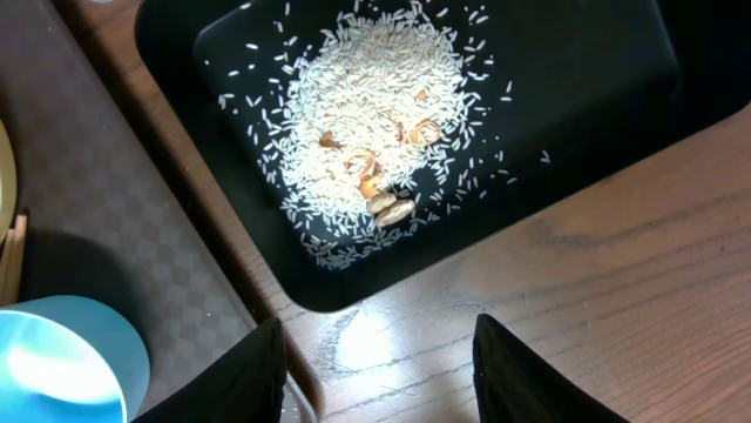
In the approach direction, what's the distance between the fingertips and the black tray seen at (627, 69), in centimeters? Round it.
16 cm.
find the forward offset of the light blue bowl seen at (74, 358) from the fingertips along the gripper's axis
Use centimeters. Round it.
12 cm.
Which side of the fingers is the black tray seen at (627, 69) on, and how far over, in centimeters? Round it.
From here, 15 cm right.
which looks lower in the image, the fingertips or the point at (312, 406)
The point at (312, 406) is lower in the image.
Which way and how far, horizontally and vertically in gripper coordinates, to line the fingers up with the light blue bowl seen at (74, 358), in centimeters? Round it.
It's 20 cm left and 13 cm down in the gripper's frame.
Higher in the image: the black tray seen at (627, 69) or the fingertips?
In the image, the black tray seen at (627, 69) appears higher than the fingertips.
